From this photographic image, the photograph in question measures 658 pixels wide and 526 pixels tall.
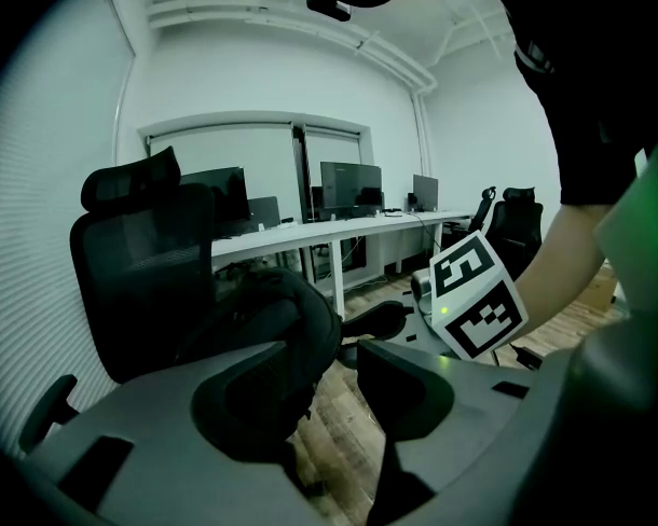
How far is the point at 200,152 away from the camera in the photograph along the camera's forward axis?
102.6 centimetres

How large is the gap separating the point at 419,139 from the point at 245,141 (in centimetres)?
262.0

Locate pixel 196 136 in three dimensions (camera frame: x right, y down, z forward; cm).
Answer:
(-115.9, -112.9, 96.4)

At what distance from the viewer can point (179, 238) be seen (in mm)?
363

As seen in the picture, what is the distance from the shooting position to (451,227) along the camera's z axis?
1.925 metres

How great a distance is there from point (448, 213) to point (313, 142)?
1.861 metres

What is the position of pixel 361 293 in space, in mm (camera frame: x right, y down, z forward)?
(373, 348, 1809)

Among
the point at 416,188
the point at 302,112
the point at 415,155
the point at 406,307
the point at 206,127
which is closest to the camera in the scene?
the point at 406,307

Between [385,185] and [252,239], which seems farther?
[385,185]

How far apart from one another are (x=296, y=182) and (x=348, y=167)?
1.851ft

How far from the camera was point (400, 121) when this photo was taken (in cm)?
186.4

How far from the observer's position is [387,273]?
2.236 metres

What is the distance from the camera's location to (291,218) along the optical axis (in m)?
1.297

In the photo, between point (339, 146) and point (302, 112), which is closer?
point (302, 112)

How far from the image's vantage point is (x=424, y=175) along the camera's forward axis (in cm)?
228.6

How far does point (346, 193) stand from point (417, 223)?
0.668 meters

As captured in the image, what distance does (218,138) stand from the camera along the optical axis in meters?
1.070

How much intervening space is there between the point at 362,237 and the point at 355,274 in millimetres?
537

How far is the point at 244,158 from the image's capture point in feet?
4.068

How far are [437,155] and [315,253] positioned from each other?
2.689 metres

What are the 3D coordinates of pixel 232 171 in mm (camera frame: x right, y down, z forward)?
(-651, -622, 919)

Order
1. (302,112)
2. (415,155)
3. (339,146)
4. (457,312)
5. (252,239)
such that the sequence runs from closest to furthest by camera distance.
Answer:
1. (457,312)
2. (252,239)
3. (302,112)
4. (339,146)
5. (415,155)

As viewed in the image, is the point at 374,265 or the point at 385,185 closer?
the point at 385,185
